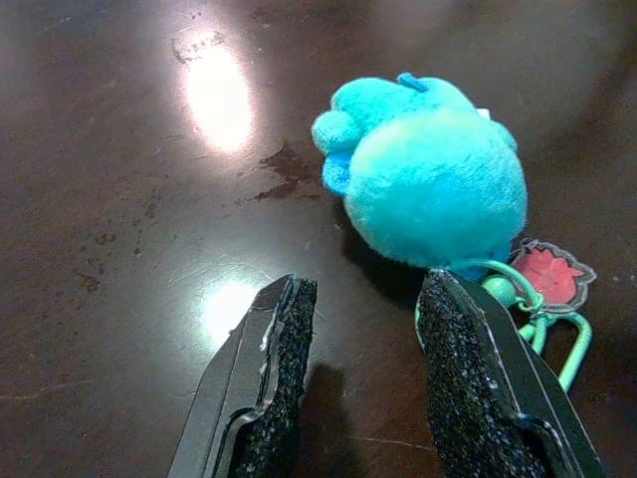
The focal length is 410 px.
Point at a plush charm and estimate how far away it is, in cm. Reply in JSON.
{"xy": [425, 171], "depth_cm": 12.2}
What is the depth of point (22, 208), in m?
0.17
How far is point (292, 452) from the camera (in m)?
0.08
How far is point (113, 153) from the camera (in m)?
0.20
